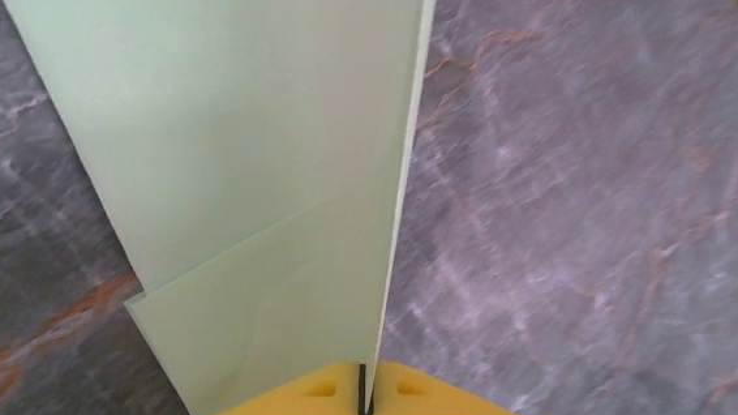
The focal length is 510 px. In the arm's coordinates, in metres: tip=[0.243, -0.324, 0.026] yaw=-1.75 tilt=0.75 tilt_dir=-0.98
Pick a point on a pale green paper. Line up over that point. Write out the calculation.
Pale green paper: at (224, 35)
Going straight down, the gripper lands at: (324, 369)
Gap right in the image ≈ -0.021 m
Gap up in the image ≈ 0.066 m
Image right, in the arm's axes = (cos(yaw), sin(yaw)) = (cos(-1.75), sin(-1.75)) = (-0.178, -0.984)
Image up, in the arm's axes = (-sin(yaw), cos(yaw)) = (0.984, -0.178)
Move = gap right * image right + gap up * image up = -0.021 * (-0.178, -0.984) + 0.066 * (0.984, -0.178) = (0.069, 0.009) m
New position = tip + move = (0.243, -0.324) + (0.069, 0.009) = (0.312, -0.315) m
Distance to move = sqrt(0.069^2 + 0.009^2) = 0.070 m
Lined up before moving (within 0.02 m)? 0.070 >= 0.02, so no
